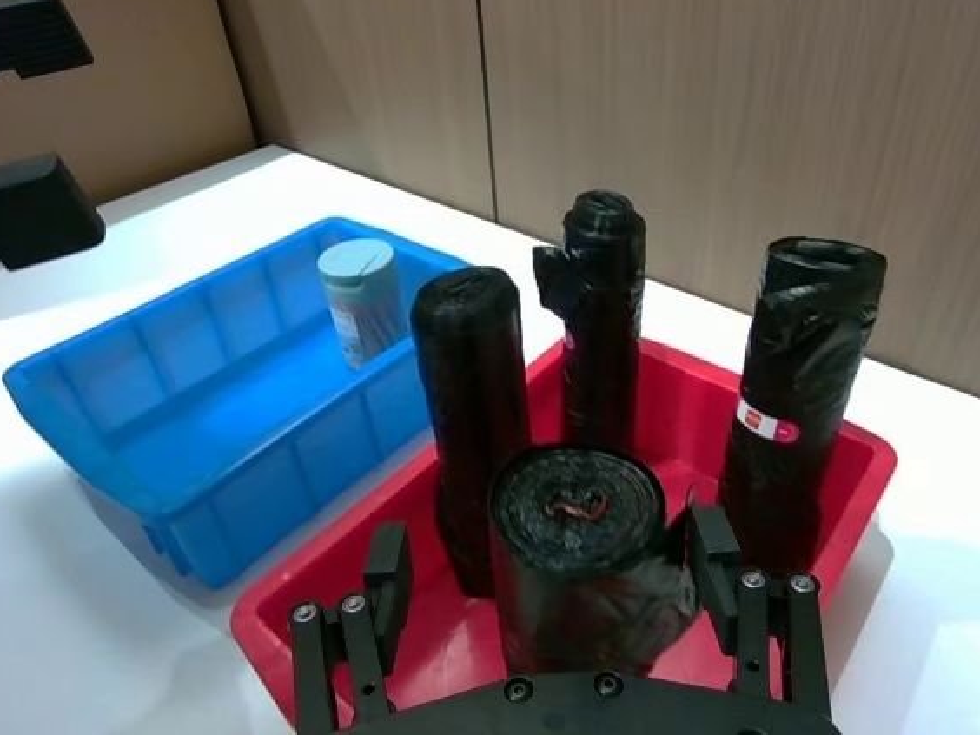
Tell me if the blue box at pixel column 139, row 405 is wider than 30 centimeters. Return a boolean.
false
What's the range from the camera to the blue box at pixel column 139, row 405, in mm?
437 millimeters
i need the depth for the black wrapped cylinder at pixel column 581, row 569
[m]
0.159 meters
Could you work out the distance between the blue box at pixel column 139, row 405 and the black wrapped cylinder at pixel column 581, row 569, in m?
0.384 meters
